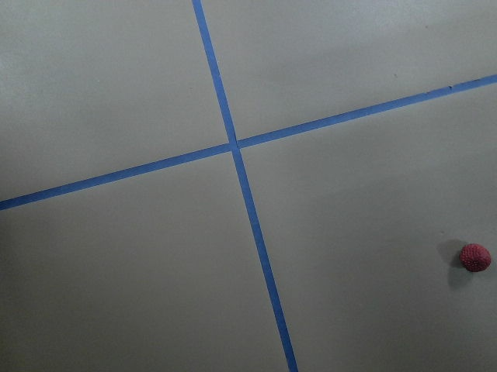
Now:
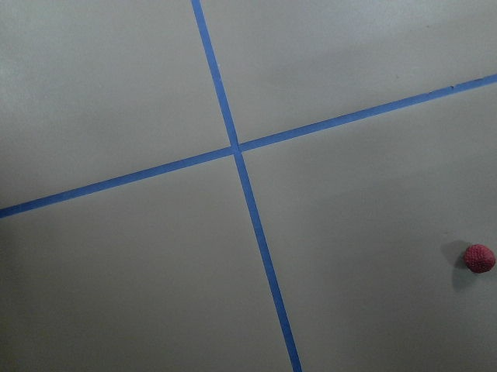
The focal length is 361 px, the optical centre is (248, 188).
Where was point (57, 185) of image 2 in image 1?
[55, 179]
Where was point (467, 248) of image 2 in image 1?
[463, 247]
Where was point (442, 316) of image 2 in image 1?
[437, 315]
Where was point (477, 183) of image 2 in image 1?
[473, 183]
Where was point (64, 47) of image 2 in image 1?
[64, 41]
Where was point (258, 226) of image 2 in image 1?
[255, 223]
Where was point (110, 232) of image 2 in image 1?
[107, 226]
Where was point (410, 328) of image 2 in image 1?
[405, 327]
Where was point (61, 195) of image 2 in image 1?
[59, 189]
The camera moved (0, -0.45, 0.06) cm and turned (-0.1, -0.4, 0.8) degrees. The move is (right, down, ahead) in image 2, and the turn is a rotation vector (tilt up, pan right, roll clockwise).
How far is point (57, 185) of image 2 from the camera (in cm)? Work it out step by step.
Match in image 1: (55, 179)
Lens distortion: small
Without the rotation = (55, 179) rotated by (0.1, 0.4, -0.8) degrees = (58, 181)
Disparity in y = 181 - 185 = -4 px, too small to triangulate
Estimated depth ≈ 41.4 cm
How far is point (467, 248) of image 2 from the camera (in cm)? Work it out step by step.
Match in image 1: (463, 247)
Lens distortion: small
Without the rotation = (463, 247) rotated by (0.1, 0.4, -0.8) degrees = (467, 244)
Disparity in y = 244 - 248 = -4 px, too small to triangulate
Estimated depth ≈ 40.6 cm
